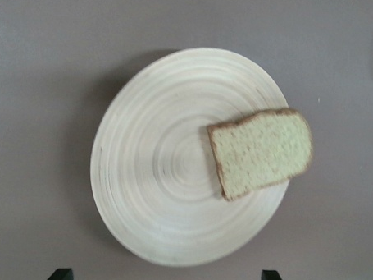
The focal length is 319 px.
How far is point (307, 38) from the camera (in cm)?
49.2
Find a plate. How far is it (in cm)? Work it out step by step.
Location: (160, 174)
Edges: (187, 49), (189, 265)
Size in the image = √((189 - 187)² + (265 - 49)²) = 216 px
Physical size ≈ 30.0 cm
Depth = focal length · physical size / size in the image = 319 · 30.0 / 216 = 44.3 cm
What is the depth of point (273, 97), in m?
0.45
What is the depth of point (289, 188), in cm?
56.7
